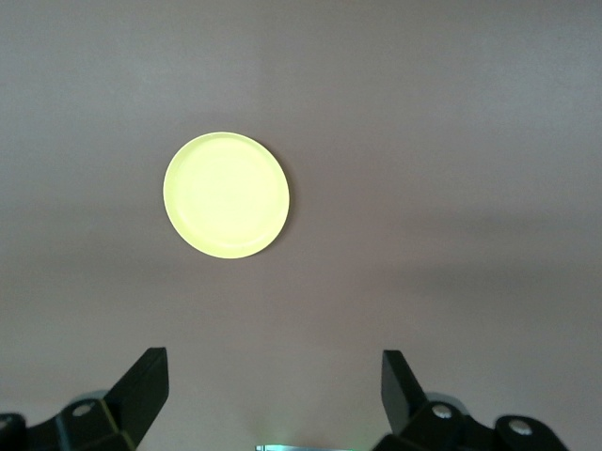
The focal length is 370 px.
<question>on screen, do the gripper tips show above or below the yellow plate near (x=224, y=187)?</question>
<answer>below</answer>
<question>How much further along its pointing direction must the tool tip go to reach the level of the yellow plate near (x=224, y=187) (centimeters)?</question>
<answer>38.7 centimeters</answer>
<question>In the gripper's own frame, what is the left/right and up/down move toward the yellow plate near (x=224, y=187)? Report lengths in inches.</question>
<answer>left: 4.0 inches; up: 2.9 inches</answer>
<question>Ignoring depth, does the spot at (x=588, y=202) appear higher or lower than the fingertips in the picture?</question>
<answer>higher</answer>
